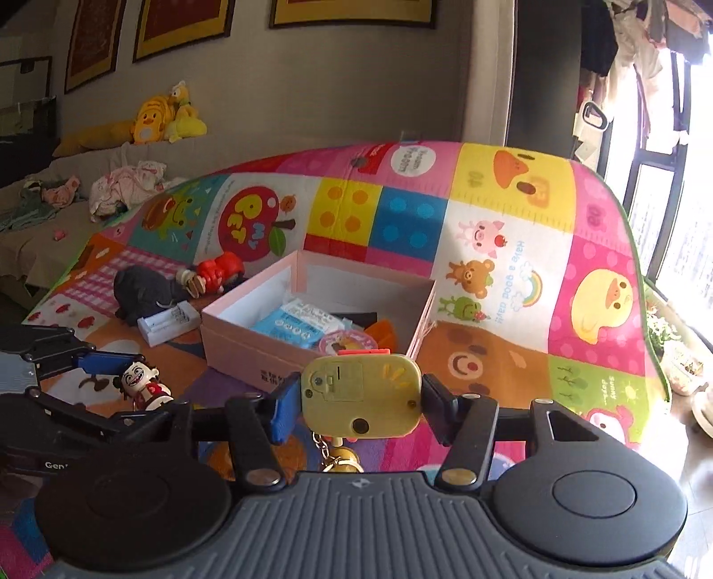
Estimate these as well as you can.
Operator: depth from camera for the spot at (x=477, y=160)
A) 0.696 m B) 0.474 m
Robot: B
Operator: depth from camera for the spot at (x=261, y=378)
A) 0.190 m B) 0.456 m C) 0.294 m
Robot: C
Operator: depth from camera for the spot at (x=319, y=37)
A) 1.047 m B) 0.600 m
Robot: A
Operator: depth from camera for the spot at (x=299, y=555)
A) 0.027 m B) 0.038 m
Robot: B
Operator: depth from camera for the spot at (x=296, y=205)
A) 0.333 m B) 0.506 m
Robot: B
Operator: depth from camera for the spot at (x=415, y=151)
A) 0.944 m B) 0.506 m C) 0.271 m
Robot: B
